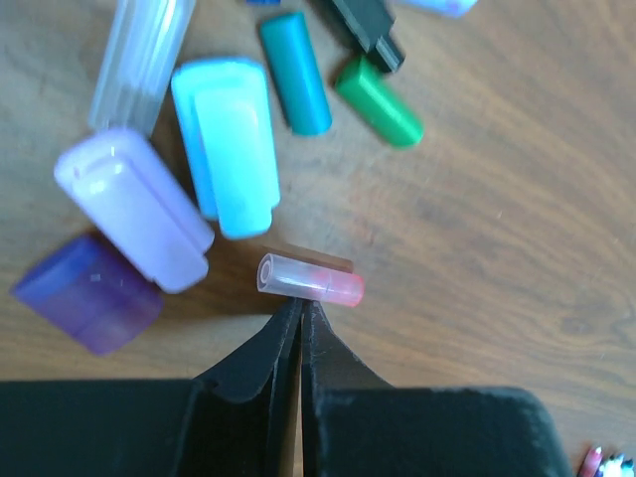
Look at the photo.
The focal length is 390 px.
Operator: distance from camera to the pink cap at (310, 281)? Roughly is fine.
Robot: approx. 14 cm
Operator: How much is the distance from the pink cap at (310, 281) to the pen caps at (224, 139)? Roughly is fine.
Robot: approx. 6 cm
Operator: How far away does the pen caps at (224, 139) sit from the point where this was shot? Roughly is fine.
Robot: approx. 10 cm
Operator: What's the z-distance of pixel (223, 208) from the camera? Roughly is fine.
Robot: approx. 10 cm
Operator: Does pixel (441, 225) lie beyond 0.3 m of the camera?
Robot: no
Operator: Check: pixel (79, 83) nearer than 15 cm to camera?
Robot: yes
